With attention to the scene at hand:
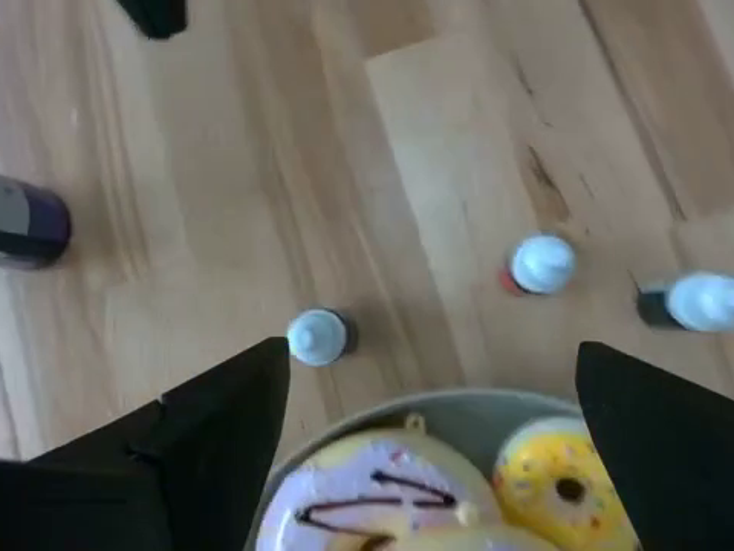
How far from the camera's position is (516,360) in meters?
0.18

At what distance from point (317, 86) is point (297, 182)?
4.0 centimetres

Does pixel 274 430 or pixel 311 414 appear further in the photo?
pixel 311 414

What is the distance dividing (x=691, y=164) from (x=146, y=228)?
214 millimetres

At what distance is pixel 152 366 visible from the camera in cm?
19.8

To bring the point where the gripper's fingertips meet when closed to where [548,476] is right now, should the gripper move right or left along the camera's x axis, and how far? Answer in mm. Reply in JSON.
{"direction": "right", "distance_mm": 39}

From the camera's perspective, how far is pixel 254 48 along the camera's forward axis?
8.11 inches

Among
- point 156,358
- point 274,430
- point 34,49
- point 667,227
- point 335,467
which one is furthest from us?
point 34,49

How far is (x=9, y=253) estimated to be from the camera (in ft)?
0.60

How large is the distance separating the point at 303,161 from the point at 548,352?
0.12m

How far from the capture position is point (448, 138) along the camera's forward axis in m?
0.19

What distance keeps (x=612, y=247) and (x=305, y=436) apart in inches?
5.35

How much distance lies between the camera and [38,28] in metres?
0.22

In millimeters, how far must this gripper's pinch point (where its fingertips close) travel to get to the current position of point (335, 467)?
67

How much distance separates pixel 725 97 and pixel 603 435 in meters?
0.16

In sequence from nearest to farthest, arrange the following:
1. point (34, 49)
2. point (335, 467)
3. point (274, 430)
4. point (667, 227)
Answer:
point (274, 430) < point (335, 467) < point (667, 227) < point (34, 49)

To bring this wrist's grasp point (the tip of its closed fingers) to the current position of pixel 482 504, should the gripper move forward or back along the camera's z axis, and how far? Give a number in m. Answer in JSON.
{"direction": "forward", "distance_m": 0.039}

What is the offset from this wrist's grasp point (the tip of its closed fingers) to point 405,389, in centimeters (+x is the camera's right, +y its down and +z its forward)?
(-0.2, 2.3, 7.6)

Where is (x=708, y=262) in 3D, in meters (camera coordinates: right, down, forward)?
(0.127, -0.005, 0.175)

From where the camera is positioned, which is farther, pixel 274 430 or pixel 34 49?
pixel 34 49

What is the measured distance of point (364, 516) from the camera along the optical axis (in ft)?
0.49

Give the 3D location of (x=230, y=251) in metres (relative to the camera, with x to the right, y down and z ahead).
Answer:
(-0.053, -0.009, 0.199)

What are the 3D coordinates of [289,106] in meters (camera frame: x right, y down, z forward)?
(-0.031, -0.068, 0.202)

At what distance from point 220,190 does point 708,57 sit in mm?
197

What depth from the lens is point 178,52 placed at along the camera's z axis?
0.21 meters

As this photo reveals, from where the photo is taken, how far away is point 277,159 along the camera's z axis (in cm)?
20.0

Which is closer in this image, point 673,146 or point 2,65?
point 673,146
